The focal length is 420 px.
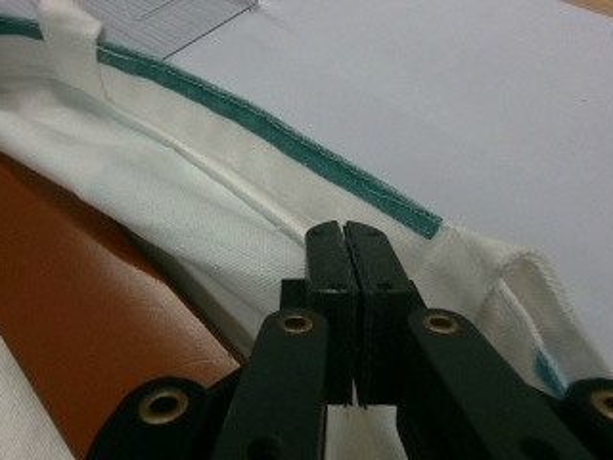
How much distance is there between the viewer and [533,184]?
0.23 metres

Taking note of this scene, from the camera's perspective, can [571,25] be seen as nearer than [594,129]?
No

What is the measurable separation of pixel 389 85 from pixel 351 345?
236 mm

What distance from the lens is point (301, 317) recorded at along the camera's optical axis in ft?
0.24

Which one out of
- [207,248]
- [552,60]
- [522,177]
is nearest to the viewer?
[207,248]

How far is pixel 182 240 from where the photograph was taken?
0.431ft

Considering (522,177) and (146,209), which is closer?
(146,209)

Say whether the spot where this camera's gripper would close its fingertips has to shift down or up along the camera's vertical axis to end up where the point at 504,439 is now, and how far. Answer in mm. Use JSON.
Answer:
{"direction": "down", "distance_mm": 18}

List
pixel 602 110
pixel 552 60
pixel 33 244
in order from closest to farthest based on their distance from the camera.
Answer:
pixel 33 244
pixel 602 110
pixel 552 60

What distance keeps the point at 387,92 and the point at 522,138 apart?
0.09 m

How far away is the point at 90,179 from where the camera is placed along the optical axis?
6.25 inches

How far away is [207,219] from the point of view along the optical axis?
135mm

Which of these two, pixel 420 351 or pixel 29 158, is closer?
pixel 420 351

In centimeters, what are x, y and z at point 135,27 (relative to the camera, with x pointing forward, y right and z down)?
(32.2, -13.3, -15.7)

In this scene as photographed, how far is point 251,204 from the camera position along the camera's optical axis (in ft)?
0.55

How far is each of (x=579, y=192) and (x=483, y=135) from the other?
0.06 meters

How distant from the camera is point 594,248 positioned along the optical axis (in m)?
0.20

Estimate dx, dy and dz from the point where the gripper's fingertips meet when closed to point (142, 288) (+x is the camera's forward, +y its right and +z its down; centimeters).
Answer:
(3.2, -6.6, 1.4)

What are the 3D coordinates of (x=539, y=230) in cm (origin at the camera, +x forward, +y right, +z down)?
(21.1, 11.8, 0.1)

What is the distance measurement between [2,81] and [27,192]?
6.3 centimetres

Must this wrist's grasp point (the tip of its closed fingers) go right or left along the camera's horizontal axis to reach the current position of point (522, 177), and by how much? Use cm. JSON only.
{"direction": "right", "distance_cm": 11.1}

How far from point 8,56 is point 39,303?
4.82 inches

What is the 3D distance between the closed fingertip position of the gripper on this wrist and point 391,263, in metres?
0.03

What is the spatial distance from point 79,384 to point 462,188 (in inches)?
7.75

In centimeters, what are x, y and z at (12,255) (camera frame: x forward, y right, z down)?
(16.2, -11.5, 1.0)

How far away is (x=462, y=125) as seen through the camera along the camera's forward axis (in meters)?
0.26

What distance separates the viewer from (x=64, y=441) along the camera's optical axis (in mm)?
119
